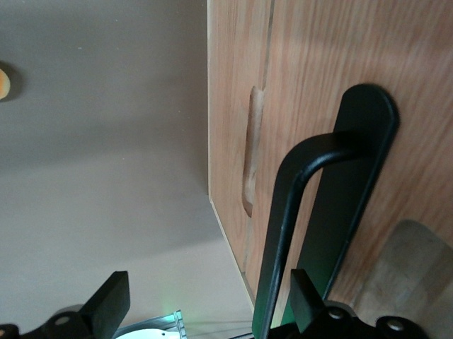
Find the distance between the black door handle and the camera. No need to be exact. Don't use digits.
eleven centimetres

